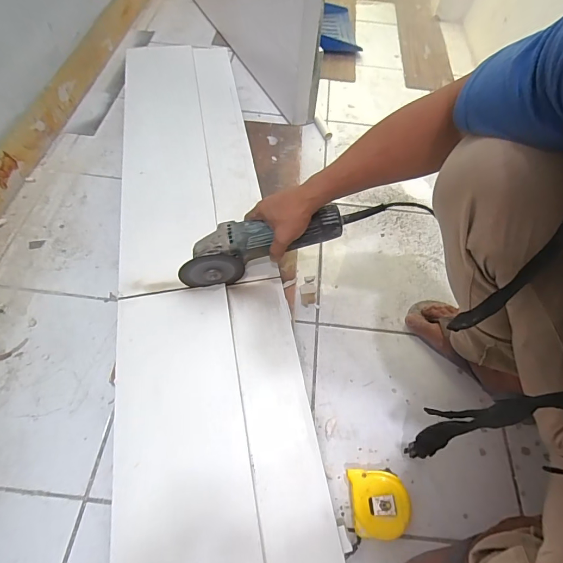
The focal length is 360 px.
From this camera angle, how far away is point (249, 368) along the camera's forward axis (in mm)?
552

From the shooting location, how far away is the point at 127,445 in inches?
18.68

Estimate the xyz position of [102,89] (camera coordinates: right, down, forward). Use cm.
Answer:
(-45.7, -49.0, 93.0)

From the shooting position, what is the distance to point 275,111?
3.092 ft

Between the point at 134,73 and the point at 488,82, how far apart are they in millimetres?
864

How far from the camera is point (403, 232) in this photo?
29.83 inches

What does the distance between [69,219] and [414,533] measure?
790 millimetres

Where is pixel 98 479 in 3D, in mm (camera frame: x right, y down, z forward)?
(-250, 270, 497)

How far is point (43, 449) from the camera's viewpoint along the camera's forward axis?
0.510 m

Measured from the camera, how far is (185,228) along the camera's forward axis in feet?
2.169

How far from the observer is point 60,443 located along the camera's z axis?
0.516m

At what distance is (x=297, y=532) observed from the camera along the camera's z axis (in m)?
0.447

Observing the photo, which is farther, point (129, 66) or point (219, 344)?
point (129, 66)

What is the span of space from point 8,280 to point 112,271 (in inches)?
6.90

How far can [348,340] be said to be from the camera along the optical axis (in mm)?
626

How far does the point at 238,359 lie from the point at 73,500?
0.924 feet

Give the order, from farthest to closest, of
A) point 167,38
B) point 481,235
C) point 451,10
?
point 451,10 > point 167,38 > point 481,235

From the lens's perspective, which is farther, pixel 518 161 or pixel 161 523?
pixel 161 523

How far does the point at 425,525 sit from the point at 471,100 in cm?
52.1

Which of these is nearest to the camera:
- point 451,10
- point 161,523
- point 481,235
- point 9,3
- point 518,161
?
point 518,161

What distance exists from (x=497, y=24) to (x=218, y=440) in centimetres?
127.5

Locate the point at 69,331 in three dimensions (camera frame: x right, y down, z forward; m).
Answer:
(-0.353, 0.084, 0.606)

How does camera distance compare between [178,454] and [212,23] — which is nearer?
[178,454]
